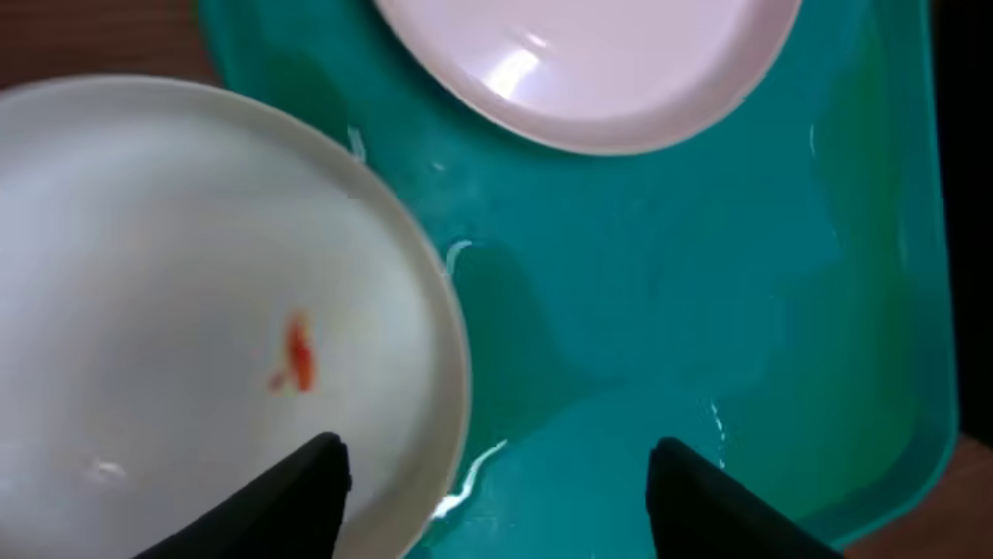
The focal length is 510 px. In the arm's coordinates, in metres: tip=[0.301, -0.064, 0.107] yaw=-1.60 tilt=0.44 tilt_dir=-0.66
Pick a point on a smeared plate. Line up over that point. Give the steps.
Smeared plate: at (197, 224)
Spot straight below the gripper: (424, 345)
Gap right in the picture: about -0.073 m
Gap up in the picture: about 0.044 m
Picture right, in the arm's axes = (cos(yaw), sin(yaw)) = (cos(-1.60), sin(-1.60)) = (-0.029, -1.000)
Picture up, in the arm's axes = (-sin(yaw), cos(yaw)) = (1.000, -0.029)
Move = gap right * picture right + gap up * picture up = -0.073 * (-0.029, -1.000) + 0.044 * (1.000, -0.029) = (0.046, 0.072) m
New position = tip + move = (0.301, -0.064) + (0.046, 0.072) = (0.347, 0.008) m
Distance to move = sqrt(0.046^2 + 0.072^2) = 0.085 m
Already lined up (within 0.02 m)? 0.085 >= 0.02, so no
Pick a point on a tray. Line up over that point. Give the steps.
Tray: at (702, 281)
Spot straight below the gripper: (424, 345)
Gap right in the picture: about 0.129 m
Gap up in the picture: about 0.021 m
Picture right, in the arm's axes = (cos(yaw), sin(yaw)) = (cos(-1.60), sin(-1.60)) = (-0.029, -1.000)
Picture up, in the arm's axes = (-sin(yaw), cos(yaw)) = (1.000, -0.029)
Move = gap right * picture right + gap up * picture up = 0.129 * (-0.029, -1.000) + 0.021 * (1.000, -0.029) = (0.017, -0.130) m
New position = tip + move = (0.301, -0.064) + (0.017, -0.130) = (0.318, -0.194) m
Distance to move = sqrt(0.017^2 + (-0.130)^2) = 0.131 m
Already lined up (within 0.02 m)? 0.131 >= 0.02, so no
